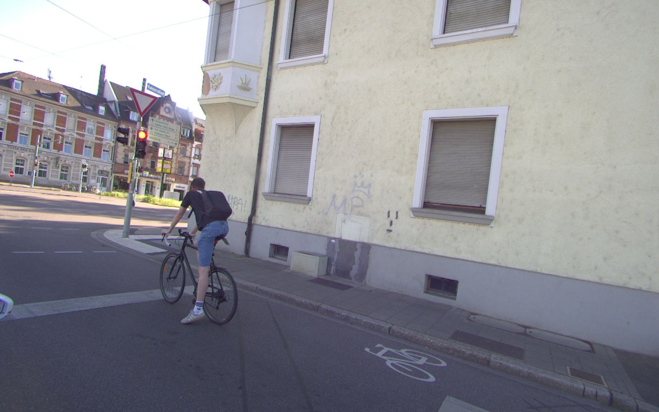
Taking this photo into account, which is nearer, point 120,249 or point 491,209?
point 491,209

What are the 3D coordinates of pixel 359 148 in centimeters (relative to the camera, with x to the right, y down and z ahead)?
(63, -143, 752)

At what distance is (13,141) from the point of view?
4409cm

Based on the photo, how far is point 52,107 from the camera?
4713cm

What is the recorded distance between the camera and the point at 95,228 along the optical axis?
11595 millimetres

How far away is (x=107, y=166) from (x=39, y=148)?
8749mm

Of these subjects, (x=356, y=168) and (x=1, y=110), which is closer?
(x=356, y=168)

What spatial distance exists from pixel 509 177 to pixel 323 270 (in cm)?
408

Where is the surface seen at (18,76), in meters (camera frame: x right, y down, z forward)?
(-43.30, -18.45, 46.84)

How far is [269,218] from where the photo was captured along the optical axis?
8808 millimetres

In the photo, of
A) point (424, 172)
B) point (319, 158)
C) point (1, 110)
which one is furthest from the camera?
point (1, 110)

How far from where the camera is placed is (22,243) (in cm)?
749

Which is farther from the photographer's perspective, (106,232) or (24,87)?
(24,87)

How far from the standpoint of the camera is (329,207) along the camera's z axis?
7853 millimetres

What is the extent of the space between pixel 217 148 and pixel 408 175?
593 cm

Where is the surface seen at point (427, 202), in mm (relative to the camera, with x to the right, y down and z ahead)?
(1973, -244, 6892)

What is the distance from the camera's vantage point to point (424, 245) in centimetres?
670

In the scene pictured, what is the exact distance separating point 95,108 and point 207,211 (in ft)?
203

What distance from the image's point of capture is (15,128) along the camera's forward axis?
44.1 metres

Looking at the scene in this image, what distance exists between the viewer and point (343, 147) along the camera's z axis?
25.4ft

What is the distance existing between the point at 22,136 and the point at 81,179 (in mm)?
10785

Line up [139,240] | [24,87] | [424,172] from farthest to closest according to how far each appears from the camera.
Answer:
[24,87]
[139,240]
[424,172]

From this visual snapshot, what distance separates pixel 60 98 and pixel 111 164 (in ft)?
34.7
